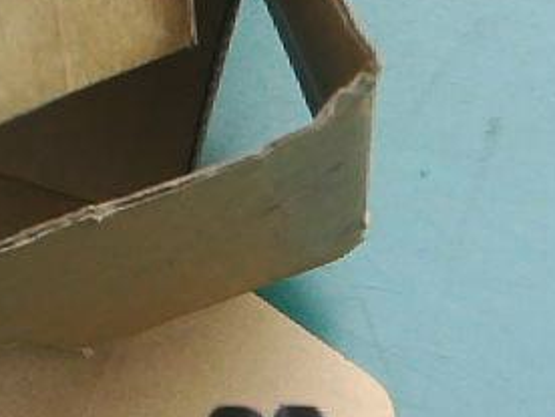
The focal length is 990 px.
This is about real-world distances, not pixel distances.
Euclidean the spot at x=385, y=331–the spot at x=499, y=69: 131 millimetres
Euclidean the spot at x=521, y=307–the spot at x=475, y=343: 23 millimetres
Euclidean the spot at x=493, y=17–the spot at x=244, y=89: 115 millimetres
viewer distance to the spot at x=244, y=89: 400 millimetres
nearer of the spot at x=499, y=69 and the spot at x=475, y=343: The spot at x=475, y=343
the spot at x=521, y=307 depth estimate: 361 millimetres
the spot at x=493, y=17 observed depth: 429 millimetres
